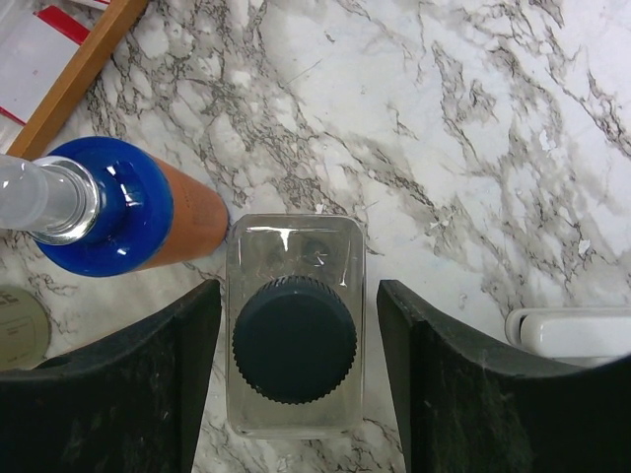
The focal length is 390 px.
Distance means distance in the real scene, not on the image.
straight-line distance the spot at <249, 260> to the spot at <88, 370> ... 7.7 cm
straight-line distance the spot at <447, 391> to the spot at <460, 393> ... 0.8 cm
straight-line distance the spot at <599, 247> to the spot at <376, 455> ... 23.4 cm
